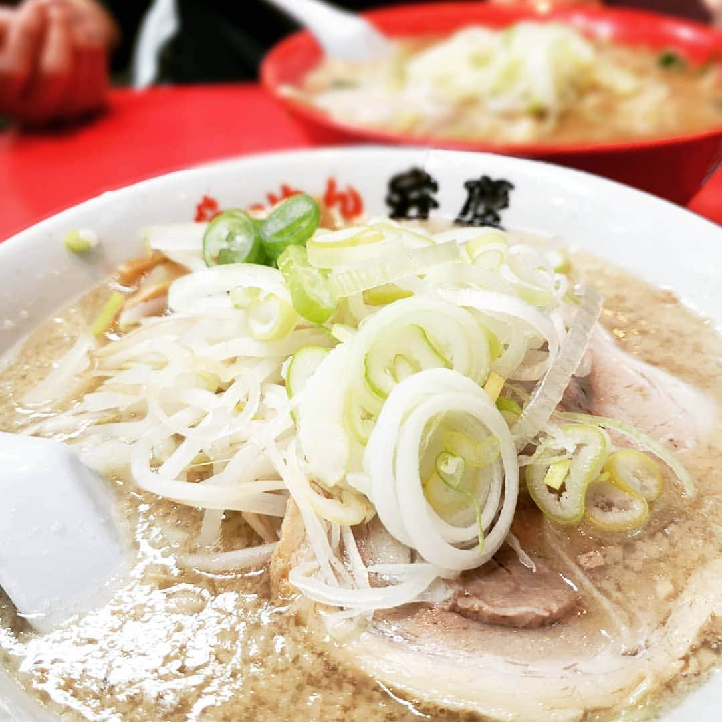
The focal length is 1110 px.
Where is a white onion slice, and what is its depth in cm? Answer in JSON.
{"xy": [559, 371], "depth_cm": 24.1}
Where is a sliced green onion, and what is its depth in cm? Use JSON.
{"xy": [642, 440], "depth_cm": 24.5}
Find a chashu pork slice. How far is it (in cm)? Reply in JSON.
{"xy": [640, 395], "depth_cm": 27.1}
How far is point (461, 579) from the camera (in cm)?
22.7
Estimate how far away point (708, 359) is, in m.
0.29
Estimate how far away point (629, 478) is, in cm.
24.5
